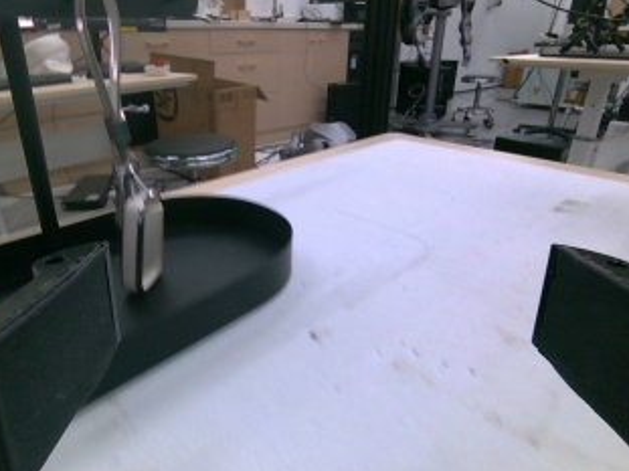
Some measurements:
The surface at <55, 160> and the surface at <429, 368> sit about 190.4 cm from each other.
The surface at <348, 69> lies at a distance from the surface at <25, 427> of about 380.8 cm.
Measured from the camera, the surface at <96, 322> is 7.7 cm away.
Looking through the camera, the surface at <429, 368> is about 24.2 cm away.
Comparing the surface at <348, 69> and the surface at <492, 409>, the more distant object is the surface at <348, 69>.
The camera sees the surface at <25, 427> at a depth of 5.7 cm.
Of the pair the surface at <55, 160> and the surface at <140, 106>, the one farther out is the surface at <140, 106>.
